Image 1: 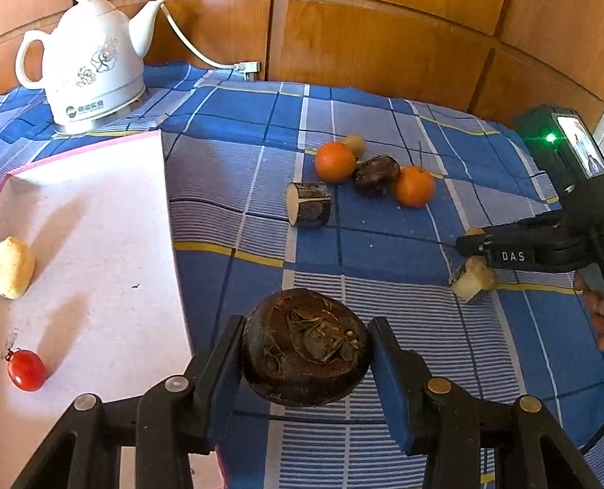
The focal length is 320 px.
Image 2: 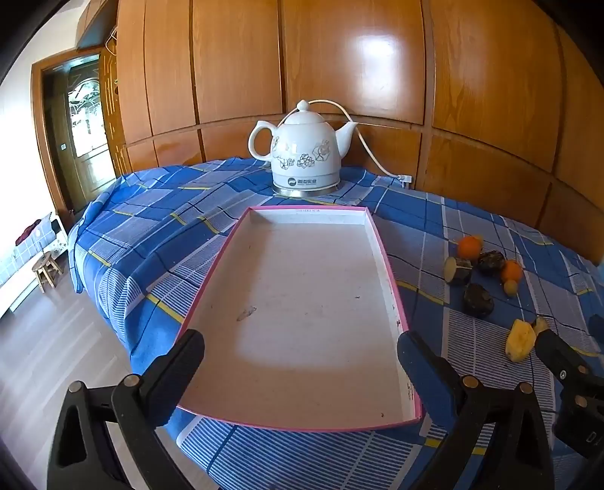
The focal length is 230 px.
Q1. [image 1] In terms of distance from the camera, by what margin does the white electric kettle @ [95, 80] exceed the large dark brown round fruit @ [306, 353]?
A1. roughly 19.4 centimetres

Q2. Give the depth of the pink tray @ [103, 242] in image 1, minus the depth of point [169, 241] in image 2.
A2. -8.9 centimetres

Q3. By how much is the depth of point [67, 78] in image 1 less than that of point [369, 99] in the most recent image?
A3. 17.4 centimetres

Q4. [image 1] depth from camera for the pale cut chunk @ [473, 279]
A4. roughly 21.3 centimetres

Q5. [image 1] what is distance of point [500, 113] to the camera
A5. roughly 51.1 centimetres

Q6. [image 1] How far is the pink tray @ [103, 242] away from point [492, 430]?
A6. roughly 25.9 centimetres

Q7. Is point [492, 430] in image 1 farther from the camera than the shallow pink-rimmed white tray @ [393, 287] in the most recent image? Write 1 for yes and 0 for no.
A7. 0

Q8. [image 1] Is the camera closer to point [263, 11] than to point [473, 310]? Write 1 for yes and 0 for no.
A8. 0

